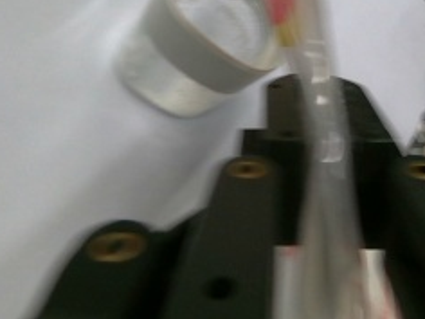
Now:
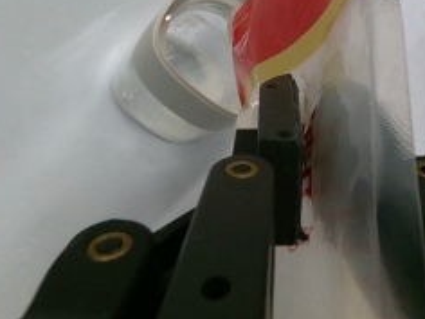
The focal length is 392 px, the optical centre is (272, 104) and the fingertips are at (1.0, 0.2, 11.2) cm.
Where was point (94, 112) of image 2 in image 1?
[100, 92]
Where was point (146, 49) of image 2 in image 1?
[159, 7]
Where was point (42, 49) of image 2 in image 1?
[42, 30]
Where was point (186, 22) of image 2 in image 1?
out of view
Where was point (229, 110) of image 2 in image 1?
[251, 66]
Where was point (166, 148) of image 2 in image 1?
[177, 125]
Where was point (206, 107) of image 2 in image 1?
[225, 64]
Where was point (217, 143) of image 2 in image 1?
[234, 108]
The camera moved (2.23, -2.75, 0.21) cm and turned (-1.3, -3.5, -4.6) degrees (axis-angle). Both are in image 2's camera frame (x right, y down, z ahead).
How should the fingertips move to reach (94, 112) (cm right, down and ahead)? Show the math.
Same point in image 1: (100, 92)
Lens distortion: small
Corrected for the turn = (100, 92) rotated by (1.3, 3.5, 4.6) degrees = (129, 71)
Parallax in y = 71 − 112 = -41 px
Pixels from centre = 71 − 104 = -33 px
Depth = (focal length × move down − pixels from centre × move ahead) ÷ parallax = (392 × (-2.75) − (-33) × 0.21) ÷ (-41) = (-1078 − (-6.93)) ÷ (-41) = -1071.07 ÷ (-41) = 26.1 cm
Right of the camera = (x − centre x) × depth ÷ focal length = (94 − 272) × 26.1 ÷ 392 = -11.9 cm
Down from the camera = (y − centre y) × depth ÷ focal length = (112 − 104) × 26.1 ÷ 392 = 0.5 cm
Offset = (right, down, depth) − fingertips = (-11.9, 0.5, 26.1) − (1.0, 0.2, 11.2) = (-12.9, 0.3, 14.9) cm
Between the fingers? no
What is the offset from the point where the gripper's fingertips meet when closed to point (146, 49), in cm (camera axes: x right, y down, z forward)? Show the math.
Same point in image 1: (159, 7)
Lens distortion: small
Corrected for the turn = (159, 7) rotated by (1.3, 3.5, 4.6) degrees = (192, -9)
Parallax in y = -9 − 49 = -58 px
Pixels from centre = -9 − 104 = -113 px
Depth = (focal length × move down − pixels from centre × move ahead) ÷ parallax = (392 × (-2.75) − (-113) × 0.21) ÷ (-58) = (-1078 − (-23.73)) ÷ (-58) = -1054.27 ÷ (-58) = 18.2 cm
Right of the camera = (x − centre x) × depth ÷ focal length = (146 − 272) × 18.2 ÷ 392 = -5.8 cm
Down from the camera = (y − centre y) × depth ÷ focal length = (49 − 104) × 18.2 ÷ 392 = -2.6 cm
Offset = (right, down, depth) − fingertips = (-5.8, -2.6, 18.2) − (1.0, 0.2, 11.2) = (-6.8, -2.8, 7.0) cm
Between the fingers? no
